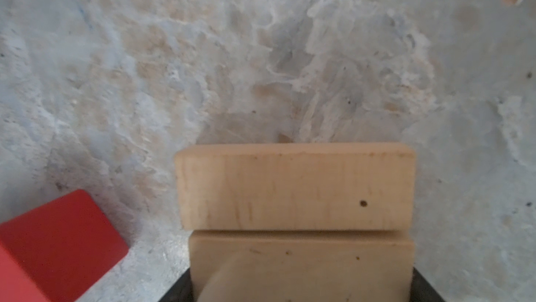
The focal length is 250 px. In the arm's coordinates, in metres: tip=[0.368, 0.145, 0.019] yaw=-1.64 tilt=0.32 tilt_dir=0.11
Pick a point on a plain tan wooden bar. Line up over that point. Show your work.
Plain tan wooden bar: at (301, 269)
Spot straight below the gripper: (298, 281)
Offset right in the image ≈ 0.002 m
Offset up in the image ≈ 0.013 m
Image right, in the arm's axes = (cos(yaw), sin(yaw)) = (cos(-1.64), sin(-1.64)) = (-0.069, -0.998)
Image up, in the arm's axes = (-sin(yaw), cos(yaw)) = (0.998, -0.069)
Move = offset right * image right + offset up * image up = 0.002 * (-0.069, -0.998) + 0.013 * (0.998, -0.069) = (0.013, -0.003) m
Goal = tip + move = (0.368, 0.145) + (0.013, -0.003) = (0.381, 0.142) m
Length of the move = sqrt(0.013^2 + (-0.003)^2) = 0.013 m
Already lined up (within 0.02 m)? 0.013 < 0.02, so yes
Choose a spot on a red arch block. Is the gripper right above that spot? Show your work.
Red arch block: at (38, 257)
Spot straight below the gripper: (298, 281)
Offset right in the image ≈ -0.077 m
Offset up in the image ≈ 0.022 m
Image right, in the arm's axes = (cos(yaw), sin(yaw)) = (cos(-1.64), sin(-1.64)) = (-0.069, -0.998)
Image up, in the arm's axes = (-sin(yaw), cos(yaw)) = (0.998, -0.069)
Move = offset right * image right + offset up * image up = -0.077 * (-0.069, -0.998) + 0.022 * (0.998, -0.069) = (0.027, 0.075) m
Goal = tip + move = (0.368, 0.145) + (0.027, 0.075) = (0.395, 0.220) m
Length of the move = sqrt(0.027^2 + 0.075^2) = 0.080 m
Lined up (within 0.02 m)? 0.080 >= 0.02, so no
